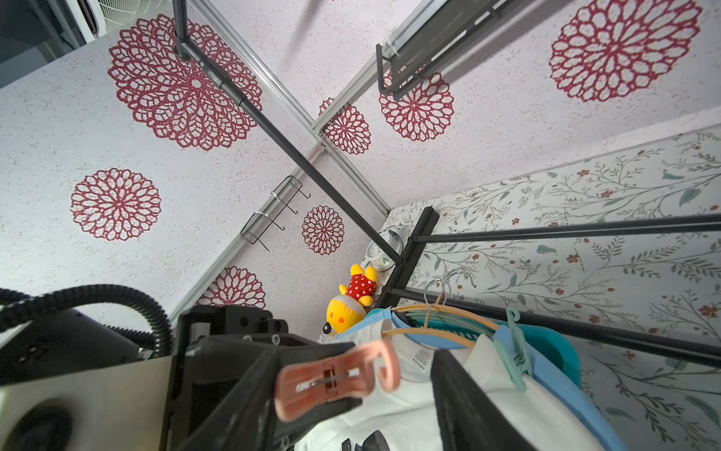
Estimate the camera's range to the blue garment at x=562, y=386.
0.221 m
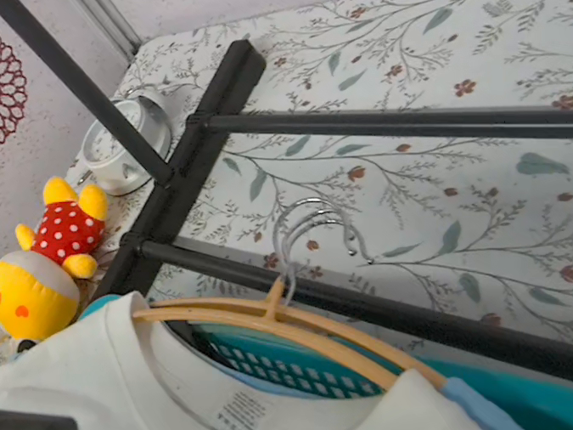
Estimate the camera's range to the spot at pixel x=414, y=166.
0.545 m
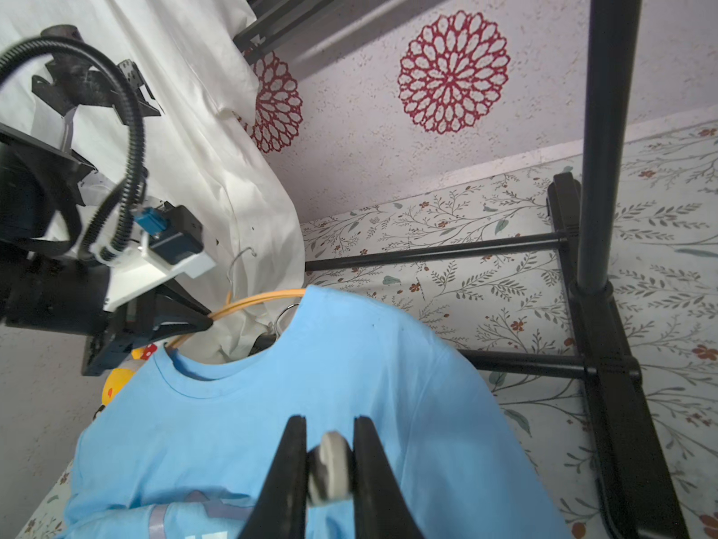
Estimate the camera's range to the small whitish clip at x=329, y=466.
0.072 m
